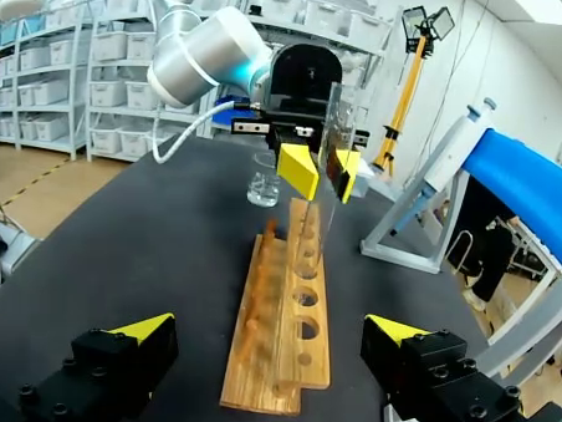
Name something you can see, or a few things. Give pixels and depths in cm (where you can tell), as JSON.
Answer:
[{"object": "small glass beaker", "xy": [264, 188]}, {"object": "tube", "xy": [335, 141], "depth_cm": 16.0}, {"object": "rack", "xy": [285, 323], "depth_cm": 17.3}]

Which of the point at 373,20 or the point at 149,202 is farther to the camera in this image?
the point at 373,20

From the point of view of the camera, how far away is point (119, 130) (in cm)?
189.7

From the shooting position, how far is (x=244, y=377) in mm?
191

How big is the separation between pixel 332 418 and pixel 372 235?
0.297m

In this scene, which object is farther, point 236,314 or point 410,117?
point 410,117

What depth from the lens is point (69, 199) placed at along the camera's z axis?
1.473 meters

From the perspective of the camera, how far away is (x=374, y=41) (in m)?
1.506

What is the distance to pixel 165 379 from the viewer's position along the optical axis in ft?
0.590

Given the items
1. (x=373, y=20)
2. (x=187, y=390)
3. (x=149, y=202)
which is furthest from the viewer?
(x=373, y=20)

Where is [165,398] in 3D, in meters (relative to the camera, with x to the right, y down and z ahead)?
(-0.096, 0.157, 0.163)

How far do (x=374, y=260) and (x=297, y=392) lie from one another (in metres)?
0.277

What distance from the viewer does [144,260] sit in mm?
295

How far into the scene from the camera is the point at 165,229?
1.169 feet

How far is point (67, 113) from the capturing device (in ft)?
6.777

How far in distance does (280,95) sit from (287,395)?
0.905 ft

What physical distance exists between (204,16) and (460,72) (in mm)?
2385

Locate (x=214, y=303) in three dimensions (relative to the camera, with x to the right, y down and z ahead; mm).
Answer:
(-73, 101, 271)
